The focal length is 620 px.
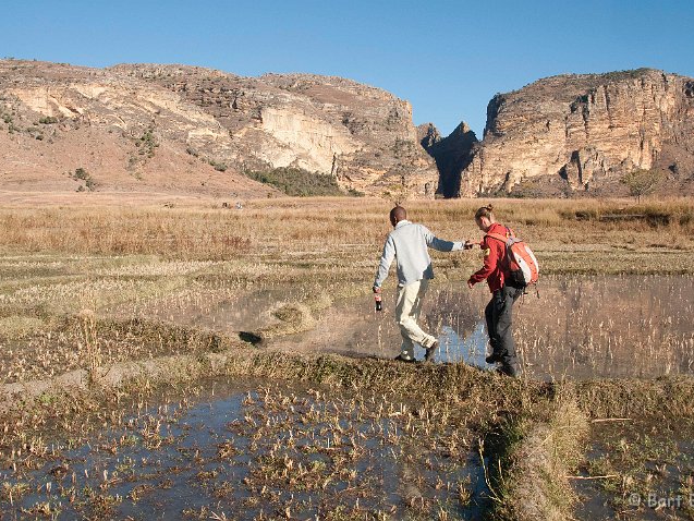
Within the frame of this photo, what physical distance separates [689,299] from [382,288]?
7.03 m

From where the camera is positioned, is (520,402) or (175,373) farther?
(175,373)

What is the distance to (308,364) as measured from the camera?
27.6 feet

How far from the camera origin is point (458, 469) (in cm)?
545

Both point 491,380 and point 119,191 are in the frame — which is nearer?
point 491,380

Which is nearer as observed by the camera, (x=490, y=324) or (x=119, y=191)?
(x=490, y=324)

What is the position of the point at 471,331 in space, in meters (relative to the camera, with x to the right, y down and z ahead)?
(2.21, 1.27, 11.02)

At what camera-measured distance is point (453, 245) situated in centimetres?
816

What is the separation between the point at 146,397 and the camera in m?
7.71

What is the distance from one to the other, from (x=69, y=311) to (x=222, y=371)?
5053 millimetres

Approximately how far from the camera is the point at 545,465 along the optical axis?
5067mm

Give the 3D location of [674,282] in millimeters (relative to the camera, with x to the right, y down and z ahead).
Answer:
(8523, 581, 16031)

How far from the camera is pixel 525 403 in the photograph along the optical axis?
664 centimetres

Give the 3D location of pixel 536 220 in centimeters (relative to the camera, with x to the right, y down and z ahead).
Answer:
(1095, -229, 3576)

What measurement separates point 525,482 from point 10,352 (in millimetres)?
8090

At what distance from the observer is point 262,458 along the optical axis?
18.6 ft

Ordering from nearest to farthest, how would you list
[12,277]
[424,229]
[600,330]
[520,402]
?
[520,402] → [424,229] → [600,330] → [12,277]

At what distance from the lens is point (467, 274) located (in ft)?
57.9

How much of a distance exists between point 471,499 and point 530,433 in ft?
3.83

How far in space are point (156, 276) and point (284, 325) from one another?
733 cm

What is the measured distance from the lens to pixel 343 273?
17.6 metres

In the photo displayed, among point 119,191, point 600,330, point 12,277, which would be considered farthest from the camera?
point 119,191

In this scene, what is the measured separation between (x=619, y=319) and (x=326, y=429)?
748cm
